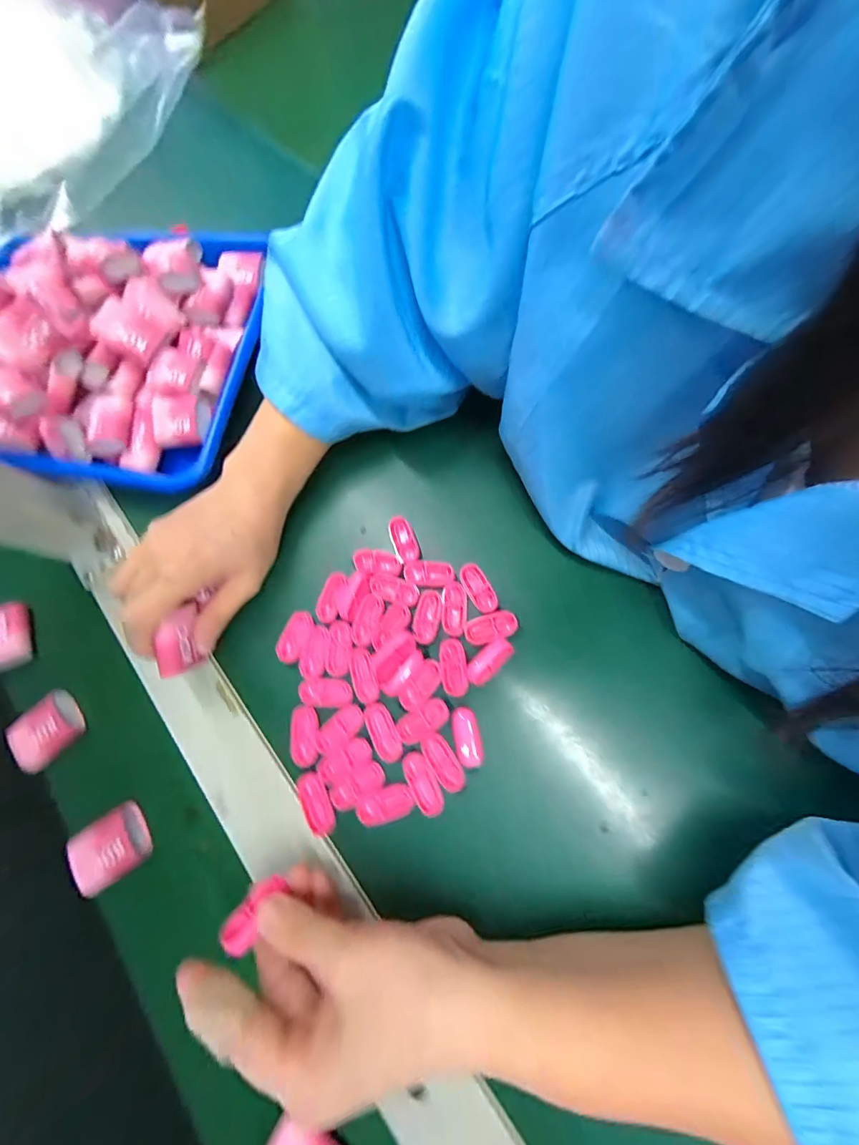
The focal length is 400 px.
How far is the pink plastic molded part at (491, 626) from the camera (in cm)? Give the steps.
Edge pixels: (465, 637), (517, 620)
Actual size: about 3.5 cm
Size in pixels = sqrt((517 - 465)^2 + (637 - 620)^2) = 55 px
Depth = focal length * actual size / size in pixels = 400 * 3.5 / 55 = 25.5 cm
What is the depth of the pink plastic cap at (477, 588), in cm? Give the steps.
Edge pixels: (466, 564), (490, 612)
Actual size: about 3.6 cm
Size in pixels = sqrt((490 - 466)^2 + (612 - 564)^2) = 54 px
Depth = focal length * actual size / size in pixels = 400 * 3.6 / 54 = 26.7 cm
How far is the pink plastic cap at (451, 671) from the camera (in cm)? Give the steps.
Edge pixels: (451, 637), (455, 698)
Actual size: about 3.8 cm
Size in pixels = sqrt((455 - 451)^2 + (698 - 637)^2) = 61 px
Depth = focal length * actual size / size in pixels = 400 * 3.8 / 61 = 24.9 cm
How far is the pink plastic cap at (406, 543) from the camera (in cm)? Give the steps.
Edge pixels: (395, 516), (412, 562)
Actual size: about 3.4 cm
Size in pixels = sqrt((412 - 395)^2 + (562 - 516)^2) = 49 px
Depth = focal length * actual size / size in pixels = 400 * 3.4 / 49 = 27.8 cm
